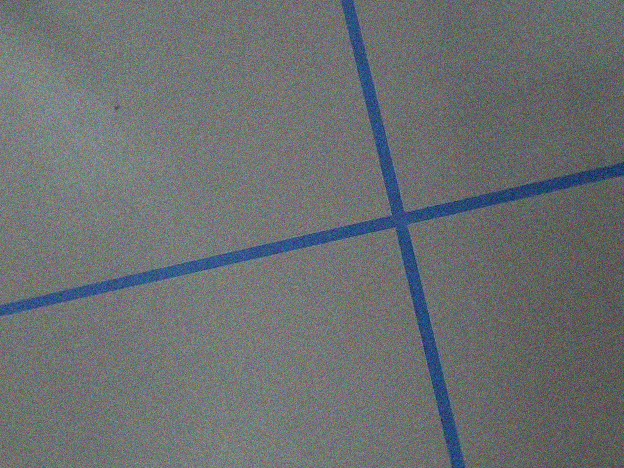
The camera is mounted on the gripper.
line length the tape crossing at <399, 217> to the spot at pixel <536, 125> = 0.129 m
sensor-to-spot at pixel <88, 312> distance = 0.391 m
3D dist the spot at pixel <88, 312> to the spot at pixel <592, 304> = 0.410 m
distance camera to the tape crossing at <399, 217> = 0.364 m
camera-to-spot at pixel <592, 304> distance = 0.344 m
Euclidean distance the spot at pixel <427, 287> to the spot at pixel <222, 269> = 0.168 m
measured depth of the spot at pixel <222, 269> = 0.379 m
